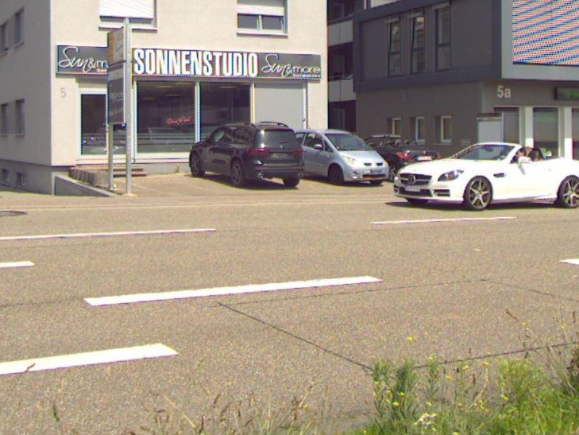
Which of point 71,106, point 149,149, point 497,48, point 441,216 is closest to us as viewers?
point 441,216

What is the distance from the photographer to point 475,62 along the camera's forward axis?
30.8 m

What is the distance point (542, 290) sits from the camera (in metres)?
7.49

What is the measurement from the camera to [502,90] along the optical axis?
31640 mm

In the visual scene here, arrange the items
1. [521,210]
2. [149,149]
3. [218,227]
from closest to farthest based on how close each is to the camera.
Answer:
1. [218,227]
2. [521,210]
3. [149,149]

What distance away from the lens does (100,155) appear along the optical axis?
24087mm

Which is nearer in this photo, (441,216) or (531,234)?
(531,234)

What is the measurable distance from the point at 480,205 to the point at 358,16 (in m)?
23.9

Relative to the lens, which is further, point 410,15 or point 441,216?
point 410,15

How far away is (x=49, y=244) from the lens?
8802 millimetres

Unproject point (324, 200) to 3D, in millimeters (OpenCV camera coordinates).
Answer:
(632, -319, 15323)

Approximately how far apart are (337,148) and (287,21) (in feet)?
20.4

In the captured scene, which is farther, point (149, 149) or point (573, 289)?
point (149, 149)

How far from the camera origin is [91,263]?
7.87 metres

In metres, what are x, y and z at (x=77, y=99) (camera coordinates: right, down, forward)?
(-6.60, -3.50, 23.54)

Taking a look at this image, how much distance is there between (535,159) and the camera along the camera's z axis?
16.4 metres

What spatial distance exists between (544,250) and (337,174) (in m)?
13.4

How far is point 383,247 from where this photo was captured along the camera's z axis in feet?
31.5

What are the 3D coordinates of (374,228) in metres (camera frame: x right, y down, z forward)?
(1.15, 0.13, 11.40)

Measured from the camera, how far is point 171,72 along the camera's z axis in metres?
25.0

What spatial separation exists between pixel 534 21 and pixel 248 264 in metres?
25.8

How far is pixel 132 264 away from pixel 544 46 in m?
26.7

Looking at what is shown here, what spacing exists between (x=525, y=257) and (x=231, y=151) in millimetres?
12898
